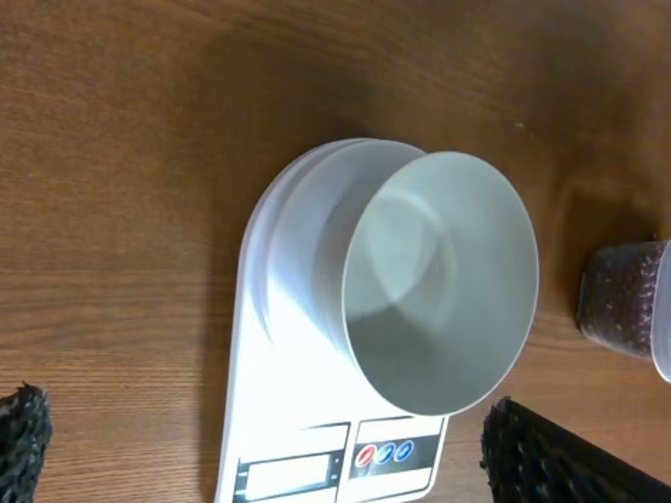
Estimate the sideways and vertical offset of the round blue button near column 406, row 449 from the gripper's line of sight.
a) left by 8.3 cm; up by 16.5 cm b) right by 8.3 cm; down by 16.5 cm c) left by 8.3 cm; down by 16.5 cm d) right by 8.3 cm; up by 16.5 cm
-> b)
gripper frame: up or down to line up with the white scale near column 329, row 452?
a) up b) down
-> b)
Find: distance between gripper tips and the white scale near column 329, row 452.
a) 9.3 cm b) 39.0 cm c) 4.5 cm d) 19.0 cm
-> d)
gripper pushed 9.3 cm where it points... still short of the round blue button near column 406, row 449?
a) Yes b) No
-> a)
